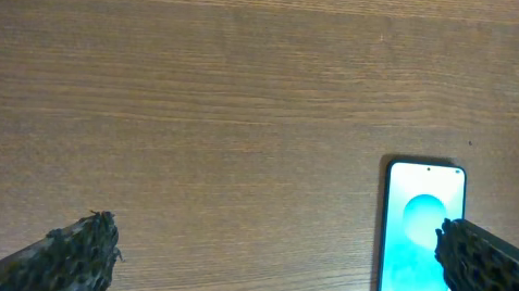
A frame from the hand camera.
- the phone distance from fingertips (inches): 10.4
